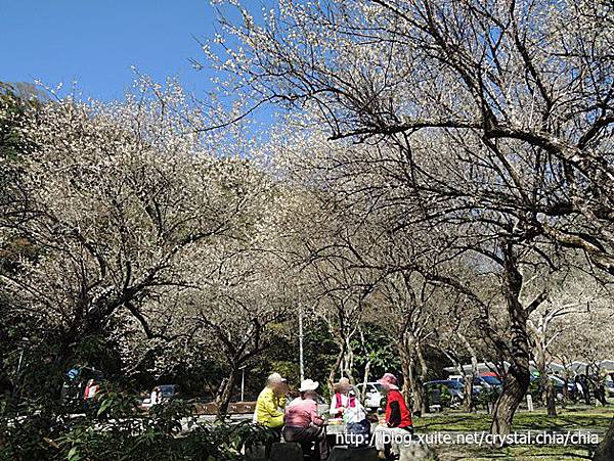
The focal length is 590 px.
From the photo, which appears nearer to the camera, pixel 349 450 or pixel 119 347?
pixel 349 450

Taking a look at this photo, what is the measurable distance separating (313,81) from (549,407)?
14075 mm

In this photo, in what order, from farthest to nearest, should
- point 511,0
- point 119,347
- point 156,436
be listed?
point 119,347 → point 511,0 → point 156,436

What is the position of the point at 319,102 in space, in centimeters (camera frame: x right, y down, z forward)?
(14, -136, 623)

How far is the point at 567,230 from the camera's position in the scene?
23.9 ft

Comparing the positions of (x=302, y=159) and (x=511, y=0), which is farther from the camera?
(x=302, y=159)

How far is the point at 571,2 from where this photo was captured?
245 inches

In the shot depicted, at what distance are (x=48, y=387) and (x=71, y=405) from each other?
281 millimetres

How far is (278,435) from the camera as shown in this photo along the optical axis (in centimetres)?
818

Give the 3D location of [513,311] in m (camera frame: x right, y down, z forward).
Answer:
(3.40, 1.33, 9.70)

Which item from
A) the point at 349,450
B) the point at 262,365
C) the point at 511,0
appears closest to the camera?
the point at 511,0

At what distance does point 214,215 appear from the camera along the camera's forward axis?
12.3 m

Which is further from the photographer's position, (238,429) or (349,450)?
(349,450)

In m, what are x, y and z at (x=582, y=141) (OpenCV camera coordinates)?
(3.15, -1.02, 6.73)

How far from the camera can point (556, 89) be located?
7633 mm

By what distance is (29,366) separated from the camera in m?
5.16

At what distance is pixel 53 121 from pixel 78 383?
416 inches

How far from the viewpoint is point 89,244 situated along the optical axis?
30.7 ft

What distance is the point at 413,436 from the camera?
28.9 ft

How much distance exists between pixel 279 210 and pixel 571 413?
10689mm

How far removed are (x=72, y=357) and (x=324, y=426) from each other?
14.1 feet

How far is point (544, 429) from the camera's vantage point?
1207cm

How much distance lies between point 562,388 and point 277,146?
57.7 ft
